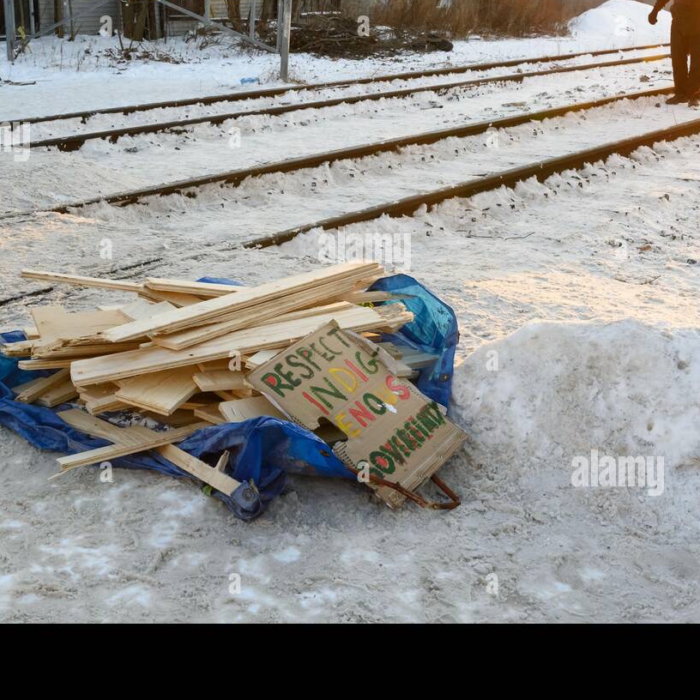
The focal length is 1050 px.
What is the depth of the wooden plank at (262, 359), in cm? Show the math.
Endpoints: (245, 368), (279, 349)
True size ≈ 16.3 cm
Size in pixels = √((279 − 245)² + (368 − 349)²) = 39 px
Distance = focal length × true size ÷ size in pixels = 1050 × 16.3 ÷ 39 = 438.8 cm
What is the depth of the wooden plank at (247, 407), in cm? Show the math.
Endpoints: (219, 412), (275, 407)
True size ≈ 22.8 cm
Size in pixels = √((275 − 219)² + (412 − 407)²) = 56 px
Distance = focal length × true size ÷ size in pixels = 1050 × 22.8 ÷ 56 = 427.5 cm
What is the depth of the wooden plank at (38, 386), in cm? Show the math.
Endpoints: (15, 398), (69, 374)
True size ≈ 26.6 cm
Size in pixels = √((69 − 15)² + (398 − 374)²) = 59 px
Distance = focal length × true size ÷ size in pixels = 1050 × 26.6 ÷ 59 = 473.4 cm
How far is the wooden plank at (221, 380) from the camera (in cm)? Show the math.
Endpoints: (195, 382), (245, 378)
True size ≈ 21.1 cm
Size in pixels = √((245 − 195)² + (382 − 378)²) = 50 px
Distance = focal length × true size ÷ size in pixels = 1050 × 21.1 ÷ 50 = 443.1 cm
